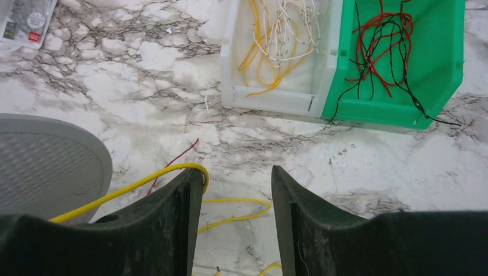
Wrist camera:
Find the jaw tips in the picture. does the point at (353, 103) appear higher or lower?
In the picture, the point at (353, 103) appears higher than the jaw tips.
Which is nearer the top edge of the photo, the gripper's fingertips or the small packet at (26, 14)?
The small packet at (26, 14) is nearer the top of the photo than the gripper's fingertips.
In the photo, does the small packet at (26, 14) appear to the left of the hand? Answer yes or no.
yes
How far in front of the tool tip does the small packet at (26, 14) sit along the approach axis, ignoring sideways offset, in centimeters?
29.8 centimeters from the fingertips.
